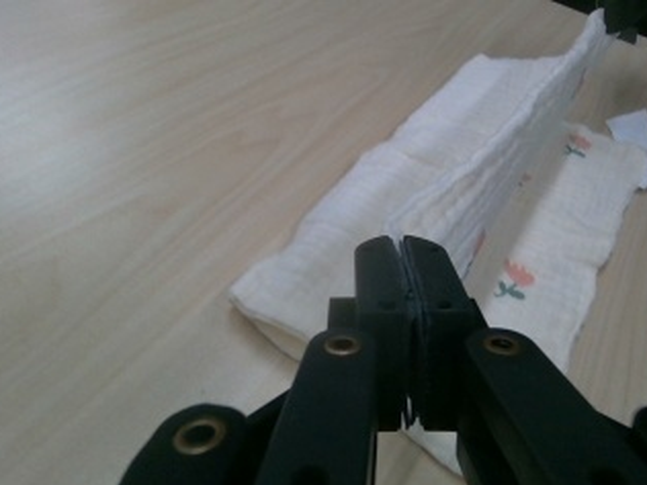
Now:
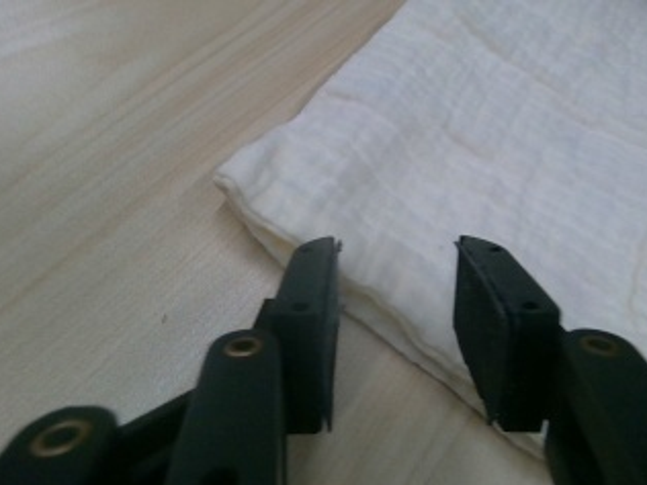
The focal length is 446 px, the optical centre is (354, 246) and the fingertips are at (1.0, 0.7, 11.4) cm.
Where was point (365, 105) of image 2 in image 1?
[336, 229]
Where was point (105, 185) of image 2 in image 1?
[161, 301]
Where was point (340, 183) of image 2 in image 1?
[307, 278]
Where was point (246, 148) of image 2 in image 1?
[255, 268]
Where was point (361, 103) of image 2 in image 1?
[332, 228]
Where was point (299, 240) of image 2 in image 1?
[294, 329]
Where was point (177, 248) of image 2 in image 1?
[209, 342]
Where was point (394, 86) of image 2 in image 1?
[352, 209]
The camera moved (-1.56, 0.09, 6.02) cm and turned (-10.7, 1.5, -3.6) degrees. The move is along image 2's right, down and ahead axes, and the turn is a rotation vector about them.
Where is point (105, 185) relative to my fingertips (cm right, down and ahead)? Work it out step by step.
Same point in image 1: (161, 301)
Lens distortion: small
Without the rotation = (161, 301) rotated by (10.7, -1.5, 3.6) degrees = (147, 205)
Disparity in x = 147 - 105 = 42 px
Pixels from centre = 147 - 354 = -207 px
Depth = (focal length · move right - pixels from centre · move ahead) / disparity = (446 · (-1.56) - (-207) · 6.02) / 42 = (-695.76 - (-1246.14)) / 42 = 550.38 / 42 = 13.1 cm
Right of the camera = (x - centre x) · depth / focal length = (105 - 354) · 13.1 / 446 = -7.3 cm
Down from the camera = (y - centre y) · depth / focal length = (185 - 246) · 13.1 / 446 = -1.8 cm
From the fingertips = (right, down, depth) - fingertips = (-7.3, -1.8, 13.1) - (1.0, 0.7, 11.4) = (-8.3, -2.5, 1.7) cm
Is that point where the fingertips would close? no
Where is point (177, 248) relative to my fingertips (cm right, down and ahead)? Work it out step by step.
Same point in image 1: (209, 342)
Lens distortion: small
Without the rotation = (209, 342) rotated by (10.7, -1.5, 3.6) degrees = (196, 248)
Disparity in x = 196 - 177 = 19 px
Pixels from centre = 196 - 354 = -158 px
Depth = (focal length · move right - pixels from centre · move ahead) / disparity = (446 · (-1.56) - (-158) · 6.02) / 19 = (-695.76 - (-951.16)) / 19 = 255.4 / 19 = 13.4 cm
Right of the camera = (x - centre x) · depth / focal length = (177 - 354) · 13.4 / 446 = -5.3 cm
Down from the camera = (y - centre y) · depth / focal length = (248 - 246) · 13.4 / 446 = 0.1 cm
From the fingertips = (right, down, depth) - fingertips = (-5.3, 0.1, 13.4) - (1.0, 0.7, 11.4) = (-6.3, -0.6, 2.0) cm
Is that point where the fingertips would close? no
